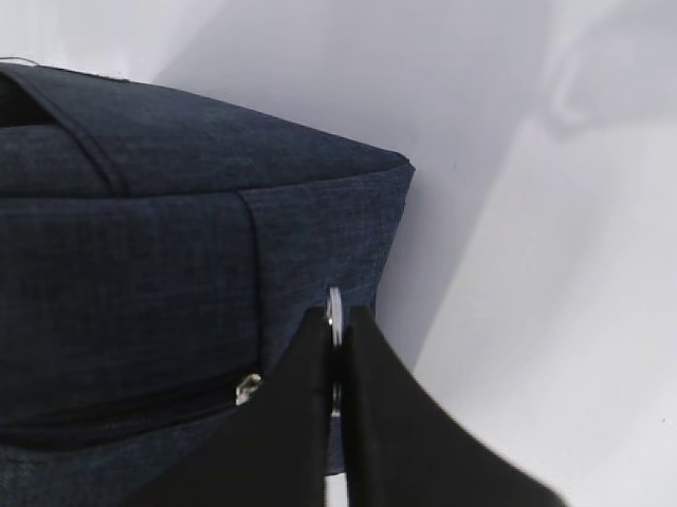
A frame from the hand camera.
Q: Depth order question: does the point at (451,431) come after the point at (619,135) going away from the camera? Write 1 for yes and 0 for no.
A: 0
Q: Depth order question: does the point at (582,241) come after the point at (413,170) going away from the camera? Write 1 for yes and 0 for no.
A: 0
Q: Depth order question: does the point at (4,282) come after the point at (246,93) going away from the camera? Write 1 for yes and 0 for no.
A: 0
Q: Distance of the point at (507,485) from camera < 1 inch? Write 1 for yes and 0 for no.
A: 0
